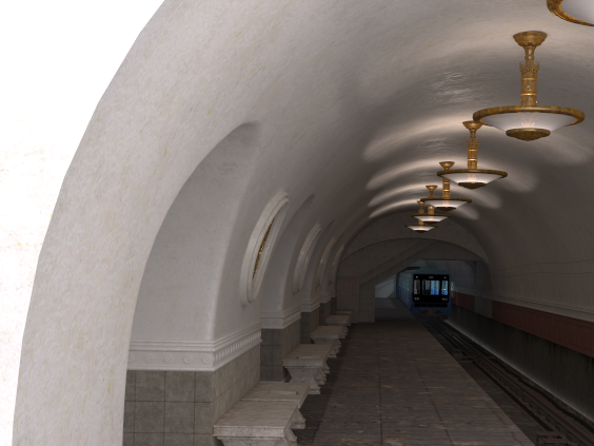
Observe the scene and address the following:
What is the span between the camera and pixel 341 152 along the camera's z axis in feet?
37.6

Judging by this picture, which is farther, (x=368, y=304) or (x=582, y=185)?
(x=368, y=304)

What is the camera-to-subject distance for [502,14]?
763cm

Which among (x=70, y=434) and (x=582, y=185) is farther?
(x=582, y=185)

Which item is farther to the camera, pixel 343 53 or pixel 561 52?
pixel 561 52

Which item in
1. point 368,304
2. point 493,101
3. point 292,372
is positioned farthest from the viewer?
point 368,304

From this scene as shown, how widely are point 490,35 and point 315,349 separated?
8.66 meters

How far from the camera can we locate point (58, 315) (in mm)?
4013

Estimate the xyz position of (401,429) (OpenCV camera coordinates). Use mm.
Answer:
(1224, 2420, 10798)

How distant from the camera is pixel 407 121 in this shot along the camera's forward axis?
12.1m

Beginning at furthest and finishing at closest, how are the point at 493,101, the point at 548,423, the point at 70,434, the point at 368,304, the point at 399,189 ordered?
the point at 368,304 > the point at 399,189 > the point at 548,423 > the point at 493,101 > the point at 70,434

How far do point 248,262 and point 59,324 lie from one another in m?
5.04

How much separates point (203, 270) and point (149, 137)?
3.55 meters

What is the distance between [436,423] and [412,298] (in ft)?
123

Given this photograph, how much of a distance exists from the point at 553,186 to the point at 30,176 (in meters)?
12.1

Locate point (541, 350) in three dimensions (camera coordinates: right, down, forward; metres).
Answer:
(6.25, 3.25, 23.30)

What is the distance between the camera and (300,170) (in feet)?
32.4

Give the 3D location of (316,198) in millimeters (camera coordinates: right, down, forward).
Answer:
(278, -336, 13102)

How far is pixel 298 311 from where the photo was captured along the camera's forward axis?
16831 millimetres

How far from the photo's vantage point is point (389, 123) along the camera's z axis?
1168 centimetres

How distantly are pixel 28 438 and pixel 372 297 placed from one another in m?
31.2

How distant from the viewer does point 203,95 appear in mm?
4973

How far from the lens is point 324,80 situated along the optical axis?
729 cm
